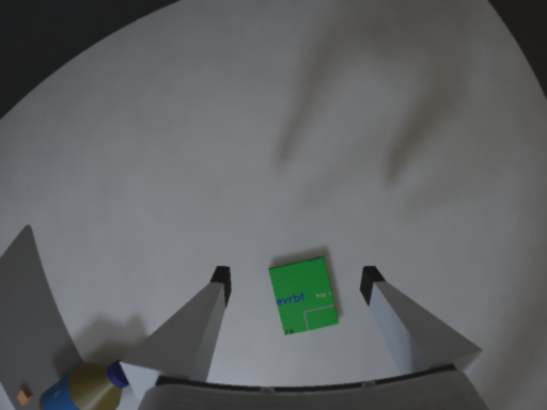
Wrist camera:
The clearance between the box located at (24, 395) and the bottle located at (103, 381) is 0.148 m.
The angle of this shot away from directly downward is 8 deg.
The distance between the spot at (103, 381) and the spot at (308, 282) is 0.247 m.
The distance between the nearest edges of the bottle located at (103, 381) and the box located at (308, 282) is 0.174 m.
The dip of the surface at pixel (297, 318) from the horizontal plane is 0 deg.
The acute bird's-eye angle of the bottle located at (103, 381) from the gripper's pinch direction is 38 deg.
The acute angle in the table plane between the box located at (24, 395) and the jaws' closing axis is 44 deg.
